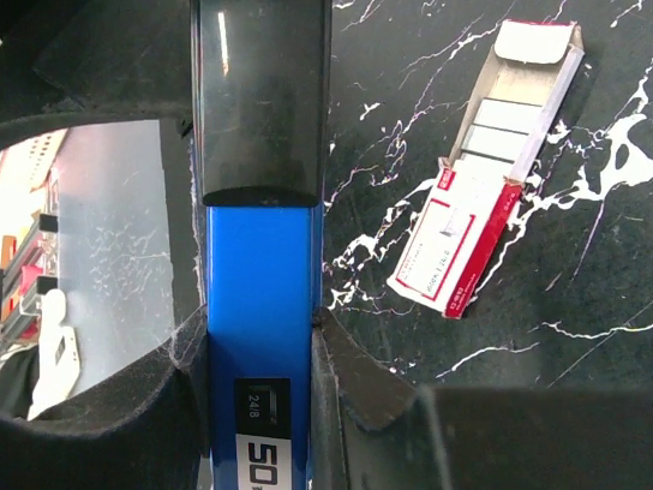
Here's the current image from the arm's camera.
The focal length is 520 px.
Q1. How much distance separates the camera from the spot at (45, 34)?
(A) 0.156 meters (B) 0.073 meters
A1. A

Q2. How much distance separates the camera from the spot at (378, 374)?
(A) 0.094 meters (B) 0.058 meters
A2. A

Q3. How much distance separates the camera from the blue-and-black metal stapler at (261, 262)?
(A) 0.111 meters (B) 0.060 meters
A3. A

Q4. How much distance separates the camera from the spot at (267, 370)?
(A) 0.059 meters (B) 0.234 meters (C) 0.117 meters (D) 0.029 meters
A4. C

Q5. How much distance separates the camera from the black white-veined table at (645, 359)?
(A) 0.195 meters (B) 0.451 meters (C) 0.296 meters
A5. A

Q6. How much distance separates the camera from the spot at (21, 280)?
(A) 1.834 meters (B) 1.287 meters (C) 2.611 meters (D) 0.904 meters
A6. D

